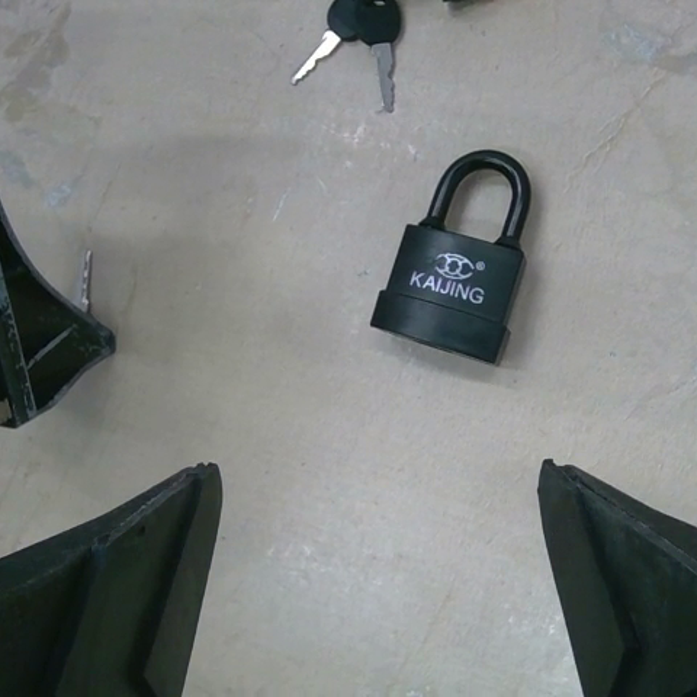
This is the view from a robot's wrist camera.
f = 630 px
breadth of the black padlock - 5.1 centimeters.
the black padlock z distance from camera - 25.9 centimeters.
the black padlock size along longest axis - 8.9 centimeters.
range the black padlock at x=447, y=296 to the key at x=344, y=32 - 14.5 centimeters.
